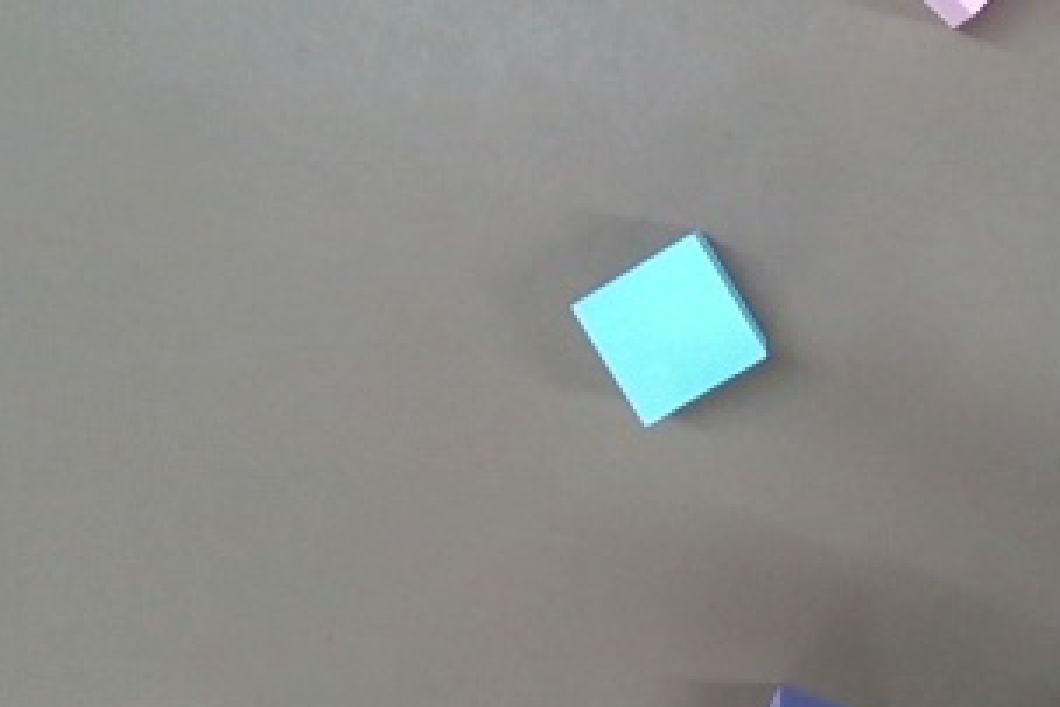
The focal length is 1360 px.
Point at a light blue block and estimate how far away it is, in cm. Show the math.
Pixel: (669, 327)
Opposite edges: (610, 367), (736, 291)
Size in the image = sqrt((736 - 610)^2 + (367 - 291)^2) = 147 px
Actual size: about 6.1 cm
Depth = focal length * actual size / size in the image = 1360 * 6.1 / 147 = 56.4 cm
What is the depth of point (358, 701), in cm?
66.4
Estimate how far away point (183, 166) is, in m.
0.633
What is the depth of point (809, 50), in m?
0.604
